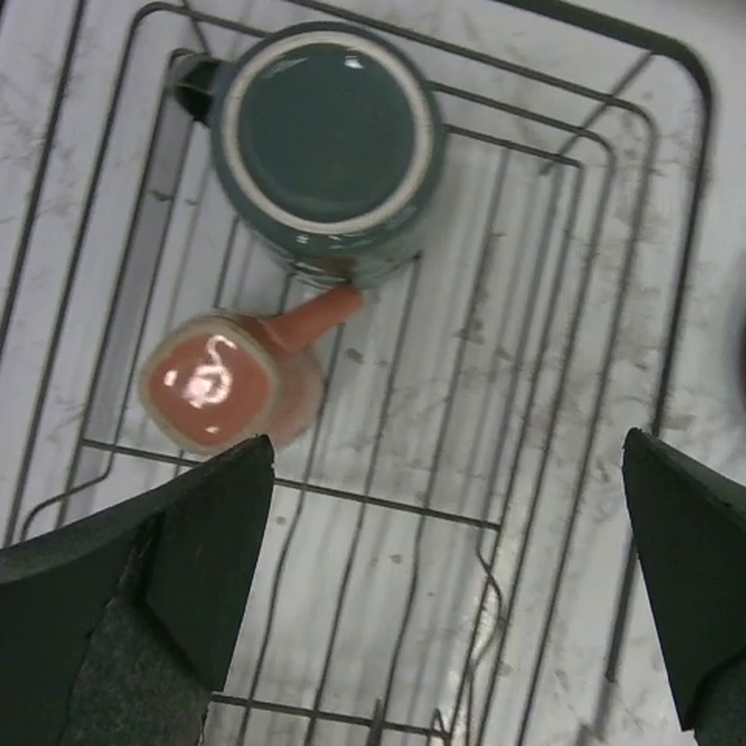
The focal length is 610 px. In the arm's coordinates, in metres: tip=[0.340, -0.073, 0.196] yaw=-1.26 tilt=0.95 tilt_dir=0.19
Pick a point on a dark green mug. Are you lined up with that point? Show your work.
Dark green mug: at (325, 125)
Spot straight below the gripper: (395, 430)
Offset right in the image ≈ -0.033 m
Offset up in the image ≈ 0.108 m
Image right, in the arm's axes = (cos(yaw), sin(yaw)) = (cos(-1.26), sin(-1.26)) = (0.306, -0.952)
Image up, in the arm's axes = (-sin(yaw), cos(yaw)) = (0.952, 0.306)
Move = offset right × image right + offset up × image up = -0.033 × (0.306, -0.952) + 0.108 × (0.952, 0.306) = (0.093, 0.064) m
Goal = tip + move = (0.340, -0.073) + (0.093, 0.064) = (0.433, -0.009) m
Distance to move = √(0.093² + 0.064²) = 0.113 m
Lined up (within 0.02 m)? 0.113 ≥ 0.02, so no
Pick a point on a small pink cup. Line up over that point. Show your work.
Small pink cup: at (229, 379)
Spot straight below the gripper: (395, 430)
Offset right in the image ≈ -0.065 m
Offset up in the image ≈ 0.021 m
Image right, in the arm's axes = (cos(yaw), sin(yaw)) = (cos(-1.26), sin(-1.26)) = (0.306, -0.952)
Image up, in the arm's axes = (-sin(yaw), cos(yaw)) = (0.952, 0.306)
Move = offset right × image right + offset up × image up = -0.065 × (0.306, -0.952) + 0.021 × (0.952, 0.306) = (0.000, 0.068) m
Goal = tip + move = (0.340, -0.073) + (0.000, 0.068) = (0.340, -0.005) m
Distance to move = √(0.000² + 0.068²) = 0.068 m
Lined up before moving (within 0.02 m)? 0.068 ≥ 0.02, so no
